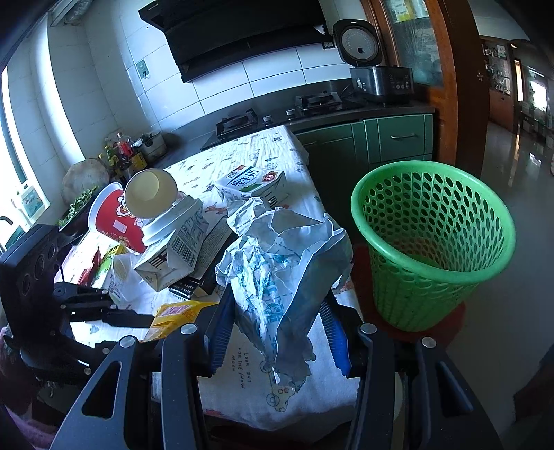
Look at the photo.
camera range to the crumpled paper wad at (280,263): 9.8 centimetres
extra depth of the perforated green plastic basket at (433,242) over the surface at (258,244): 27.8 centimetres
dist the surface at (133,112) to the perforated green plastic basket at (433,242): 169.2 centimetres
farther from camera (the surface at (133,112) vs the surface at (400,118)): the surface at (133,112)
